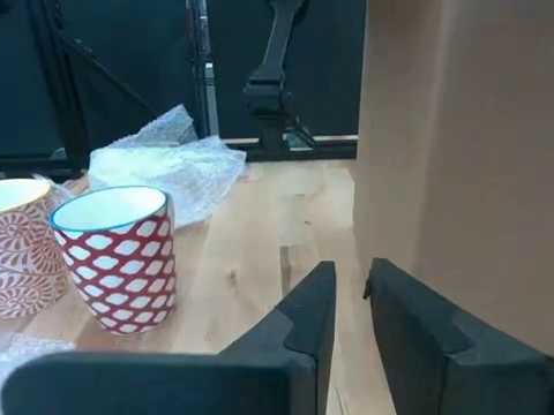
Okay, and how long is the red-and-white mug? 124 millimeters.
